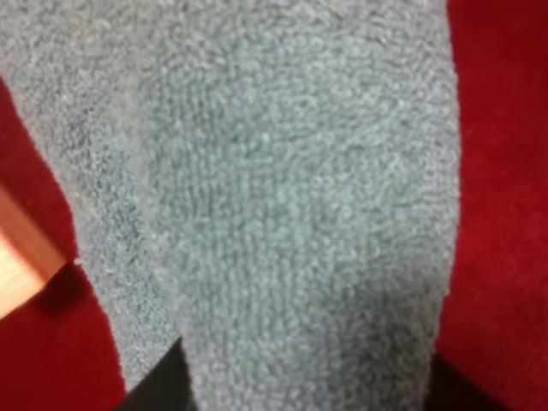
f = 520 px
- which farther the point at (504, 342) vs the point at (495, 32): The point at (504, 342).
- the point at (72, 302) z-depth: 26.9 centimeters.
- closest between the point at (39, 261) and the point at (39, 382): The point at (39, 261).
- depth of the point at (53, 187): 25.3 centimeters.
- distance camera to the point at (51, 359): 27.6 centimeters.
- straight-line distance the point at (39, 261) to the point at (51, 359): 6.8 centimeters.
